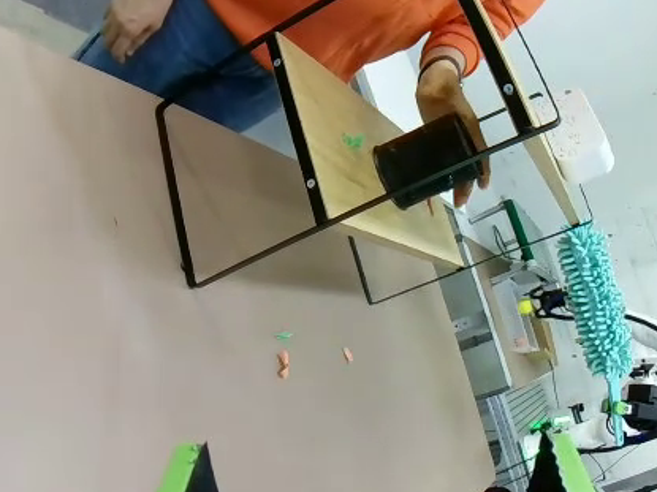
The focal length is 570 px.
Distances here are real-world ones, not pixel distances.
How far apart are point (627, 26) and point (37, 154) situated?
2.85m

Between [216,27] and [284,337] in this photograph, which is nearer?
[284,337]

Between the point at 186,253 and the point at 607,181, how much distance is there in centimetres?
342.5

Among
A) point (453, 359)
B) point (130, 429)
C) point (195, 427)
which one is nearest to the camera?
point (130, 429)

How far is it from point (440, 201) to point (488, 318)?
1244 millimetres

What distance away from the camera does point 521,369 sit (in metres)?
2.06

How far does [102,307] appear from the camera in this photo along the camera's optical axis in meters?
0.43

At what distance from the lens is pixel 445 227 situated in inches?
31.68

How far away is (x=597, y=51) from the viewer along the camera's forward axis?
2.66 metres

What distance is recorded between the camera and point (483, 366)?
6.518ft

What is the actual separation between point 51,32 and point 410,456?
5.454ft

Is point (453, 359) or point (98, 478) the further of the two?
point (453, 359)

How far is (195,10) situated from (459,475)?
0.84m

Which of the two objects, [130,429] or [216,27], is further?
[216,27]

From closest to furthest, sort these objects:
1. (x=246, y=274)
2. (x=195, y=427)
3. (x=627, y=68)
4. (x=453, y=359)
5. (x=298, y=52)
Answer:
(x=195, y=427), (x=298, y=52), (x=246, y=274), (x=453, y=359), (x=627, y=68)

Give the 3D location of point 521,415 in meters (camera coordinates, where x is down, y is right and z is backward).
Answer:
(0.667, 0.768, -2.122)

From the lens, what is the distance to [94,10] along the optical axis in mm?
1865

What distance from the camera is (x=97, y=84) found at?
52.4 centimetres

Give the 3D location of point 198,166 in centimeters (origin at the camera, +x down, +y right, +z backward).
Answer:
(-9.0, -14.5, -62.8)

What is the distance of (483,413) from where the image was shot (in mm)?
2006

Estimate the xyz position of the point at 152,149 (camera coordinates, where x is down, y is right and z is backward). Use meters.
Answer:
(-0.100, -0.179, -0.564)

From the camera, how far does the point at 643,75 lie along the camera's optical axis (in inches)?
113.97

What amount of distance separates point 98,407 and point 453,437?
0.74 meters
